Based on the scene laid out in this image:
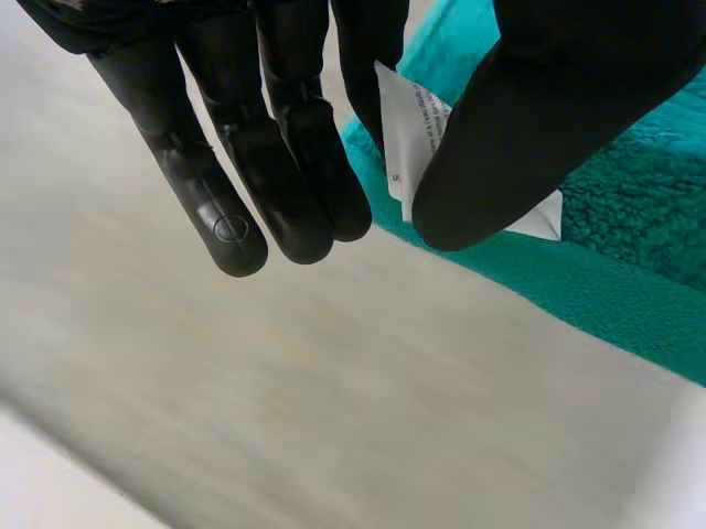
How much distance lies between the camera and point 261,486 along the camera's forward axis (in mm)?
526

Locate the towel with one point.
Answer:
(618, 244)

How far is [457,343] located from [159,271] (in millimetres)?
391

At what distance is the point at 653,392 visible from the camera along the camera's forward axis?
0.495 meters

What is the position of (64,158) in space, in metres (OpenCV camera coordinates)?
(-0.401, -0.153, 0.594)

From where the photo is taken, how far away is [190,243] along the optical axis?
0.564 metres

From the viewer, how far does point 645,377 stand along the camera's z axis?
0.497 m

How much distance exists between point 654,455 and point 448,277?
307mm

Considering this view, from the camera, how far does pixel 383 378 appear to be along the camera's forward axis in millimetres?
525

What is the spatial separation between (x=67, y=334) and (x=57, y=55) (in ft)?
1.302

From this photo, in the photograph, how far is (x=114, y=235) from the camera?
1.888 ft

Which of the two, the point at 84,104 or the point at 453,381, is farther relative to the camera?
the point at 84,104

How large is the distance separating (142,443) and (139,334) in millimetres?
138

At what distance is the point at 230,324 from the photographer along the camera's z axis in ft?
1.801

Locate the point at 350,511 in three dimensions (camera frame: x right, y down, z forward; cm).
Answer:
(-0.5, 29.1, 51.4)

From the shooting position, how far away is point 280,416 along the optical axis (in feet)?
1.745
